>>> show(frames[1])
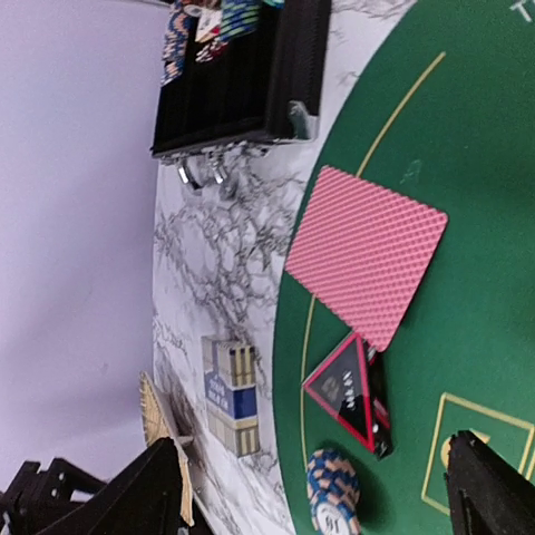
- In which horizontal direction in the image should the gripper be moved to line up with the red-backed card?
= right
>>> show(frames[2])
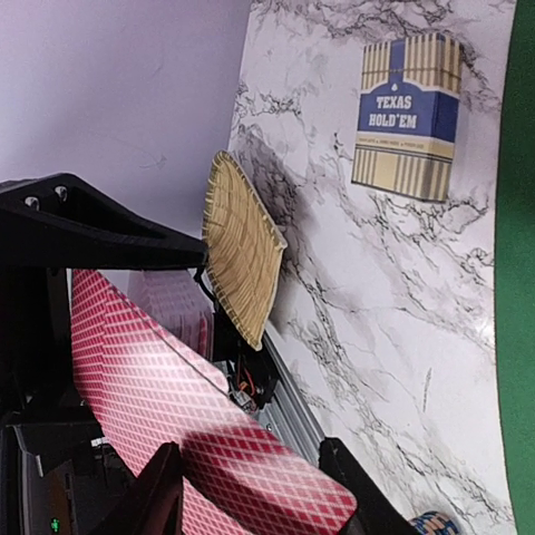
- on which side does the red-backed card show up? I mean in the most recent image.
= left
